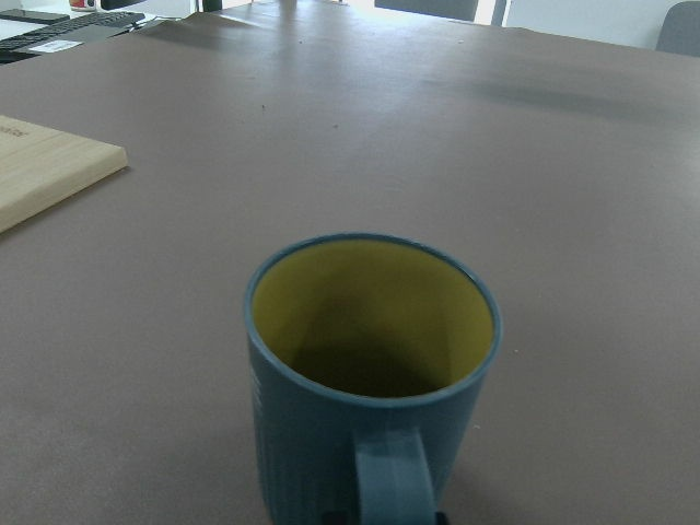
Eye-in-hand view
Operator: closest to cam between the point at (500, 97) and the point at (637, 310)? Answer in a sentence.
Robot: That would be the point at (637, 310).
Operator: the depth at the point at (349, 409)? Tell me briefly.
Robot: 12.5cm.
Operator: Please report the distance between the lens and the point at (112, 500). Answer in a sentence.
Robot: It's roughly 19.9cm from the lens.
Operator: Which is farther away in this picture, the point at (422, 196) or the point at (394, 280)? Tell me briefly.
Robot: The point at (422, 196).
Operator: I want to know how far the point at (206, 404) is from the camera. Tell me briefly.
Robot: Around 24.0cm.
